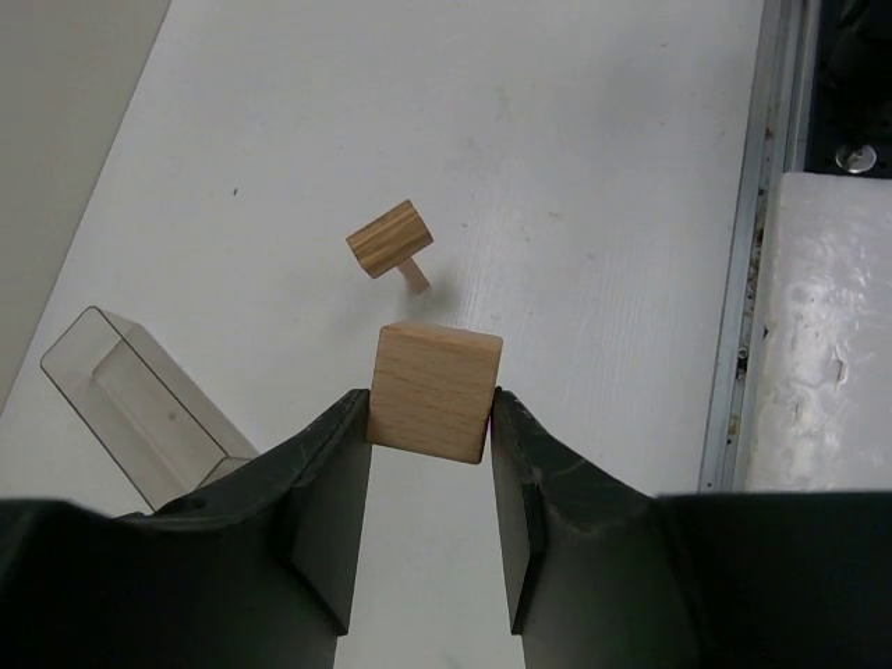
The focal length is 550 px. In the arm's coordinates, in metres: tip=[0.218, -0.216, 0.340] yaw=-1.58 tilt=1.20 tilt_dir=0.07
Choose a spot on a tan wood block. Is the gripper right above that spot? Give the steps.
Tan wood block: pixel (434, 390)
Where the gripper would land: (428, 401)
Error right in the picture ~ 0.006 m
Error up in the picture ~ -0.001 m
Picture right, in the arm's axes = (cos(yaw), sin(yaw)) = (cos(-1.58), sin(-1.58)) = (-0.009, -1.000)
Picture up, in the arm's axes = (-sin(yaw), cos(yaw)) = (1.000, -0.009)
Move = error right * picture right + error up * picture up = 0.006 * (-0.009, -1.000) + (-0.001) * (1.000, -0.009) = (-0.001, -0.006) m
Goal = tip + move = (0.218, -0.216) + (-0.001, -0.006) = (0.217, -0.222) m
Distance to move = sqrt((-0.001)**2 + (-0.006)**2) = 0.006 m
Lined up (within 0.02 m)? 0.006 < 0.02, so yes
